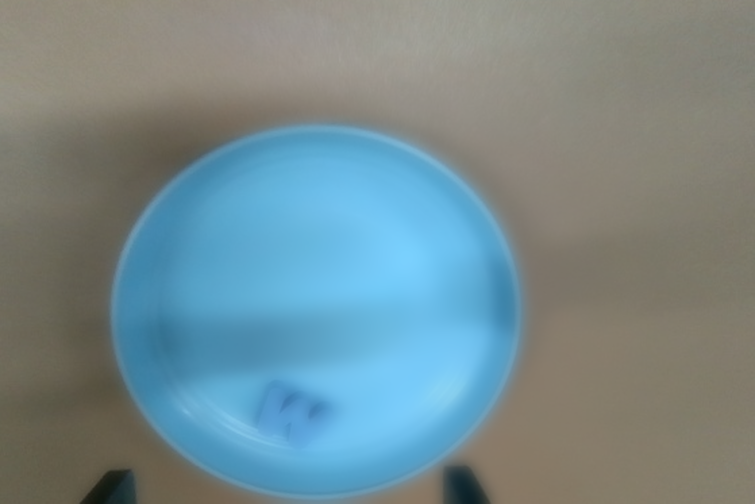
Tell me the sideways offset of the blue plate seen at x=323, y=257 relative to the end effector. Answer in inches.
0.4 in right.

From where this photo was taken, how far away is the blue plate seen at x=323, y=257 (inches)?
10.3 in.

